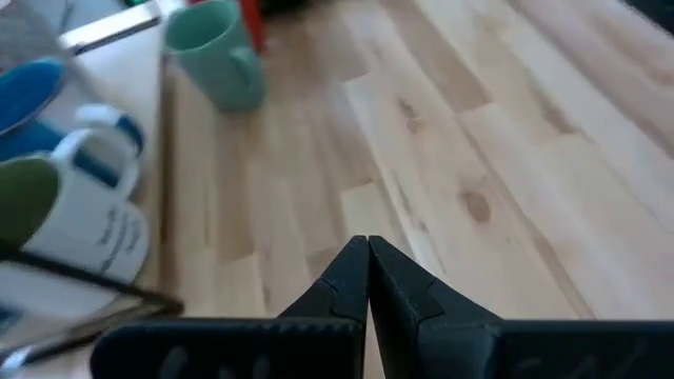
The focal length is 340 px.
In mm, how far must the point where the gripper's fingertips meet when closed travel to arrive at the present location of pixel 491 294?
184

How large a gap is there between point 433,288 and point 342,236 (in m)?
0.233

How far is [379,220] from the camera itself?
301mm

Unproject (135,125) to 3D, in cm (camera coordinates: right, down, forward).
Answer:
(-16.8, -5.5, 27.8)

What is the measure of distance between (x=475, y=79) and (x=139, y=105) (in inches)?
14.73

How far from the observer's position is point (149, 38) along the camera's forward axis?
460 mm

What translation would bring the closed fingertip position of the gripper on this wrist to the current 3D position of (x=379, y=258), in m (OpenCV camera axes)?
(0.000, -0.002, -0.023)

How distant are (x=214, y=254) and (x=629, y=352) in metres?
0.323

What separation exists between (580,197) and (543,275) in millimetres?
76

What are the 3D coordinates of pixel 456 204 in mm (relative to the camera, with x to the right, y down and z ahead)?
(101, 10, 293)

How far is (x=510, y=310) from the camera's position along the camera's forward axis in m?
0.244

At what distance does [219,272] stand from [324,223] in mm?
105

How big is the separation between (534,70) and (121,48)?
1.693ft

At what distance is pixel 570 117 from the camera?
31.1cm

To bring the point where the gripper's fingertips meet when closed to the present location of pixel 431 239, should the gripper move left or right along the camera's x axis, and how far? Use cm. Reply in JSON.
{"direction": "right", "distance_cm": 6.6}

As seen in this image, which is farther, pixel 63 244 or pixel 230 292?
pixel 230 292

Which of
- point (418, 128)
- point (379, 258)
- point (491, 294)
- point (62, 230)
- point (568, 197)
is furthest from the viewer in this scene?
point (418, 128)

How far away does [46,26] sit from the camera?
15.41 inches

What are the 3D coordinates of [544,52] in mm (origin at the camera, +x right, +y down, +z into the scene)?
(216, -148, 356)

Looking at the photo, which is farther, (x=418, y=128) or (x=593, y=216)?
(x=418, y=128)

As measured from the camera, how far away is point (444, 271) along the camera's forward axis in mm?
267

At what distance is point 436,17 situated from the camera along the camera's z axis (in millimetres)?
422

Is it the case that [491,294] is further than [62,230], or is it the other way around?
[491,294]

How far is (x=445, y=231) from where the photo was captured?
11.14 inches

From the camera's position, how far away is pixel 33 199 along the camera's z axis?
9.93 inches

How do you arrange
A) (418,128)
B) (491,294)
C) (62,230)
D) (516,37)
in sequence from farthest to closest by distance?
(516,37) > (418,128) > (491,294) > (62,230)

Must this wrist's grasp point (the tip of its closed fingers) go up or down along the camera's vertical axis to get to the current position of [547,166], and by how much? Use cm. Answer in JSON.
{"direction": "up", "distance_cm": 4.1}
